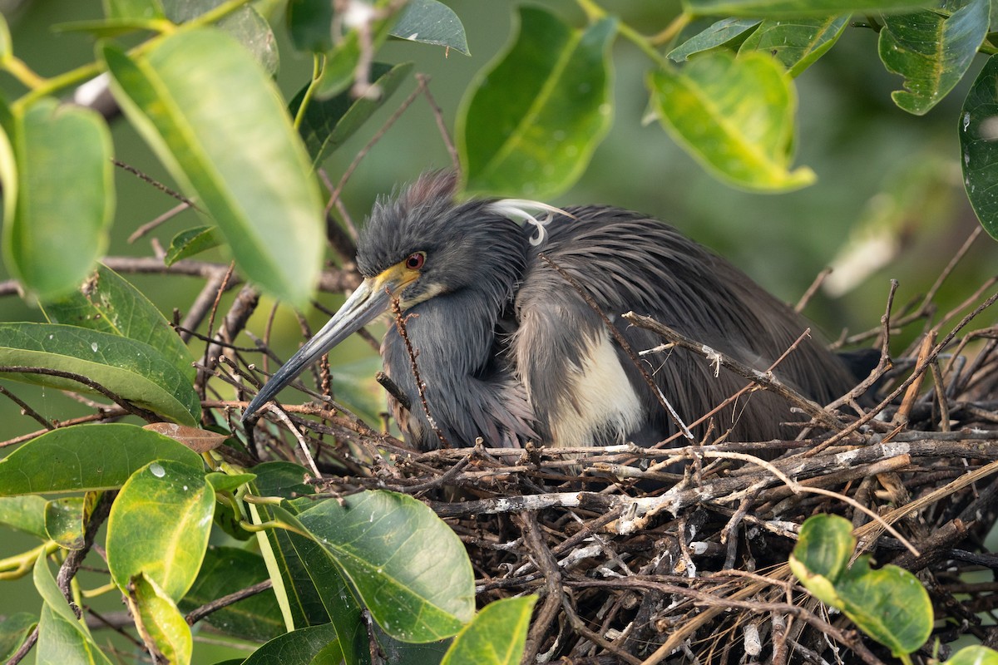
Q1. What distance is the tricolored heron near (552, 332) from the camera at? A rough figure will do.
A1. About 75 cm

